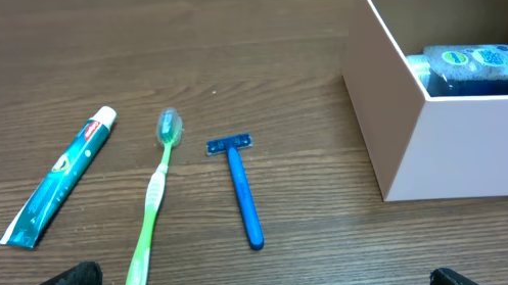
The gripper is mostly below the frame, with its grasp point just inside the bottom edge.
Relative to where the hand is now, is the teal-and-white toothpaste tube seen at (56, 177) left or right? left
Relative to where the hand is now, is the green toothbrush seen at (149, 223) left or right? left
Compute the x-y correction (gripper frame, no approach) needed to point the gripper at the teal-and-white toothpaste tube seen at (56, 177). 17.6 cm left and 5.8 cm down
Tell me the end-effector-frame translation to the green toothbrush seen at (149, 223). 9.0 cm left, 7.8 cm down and 13.4 cm forward
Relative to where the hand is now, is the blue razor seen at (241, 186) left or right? left
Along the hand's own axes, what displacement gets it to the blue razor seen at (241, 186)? 2.2 cm left, 6.1 cm down and 15.9 cm forward
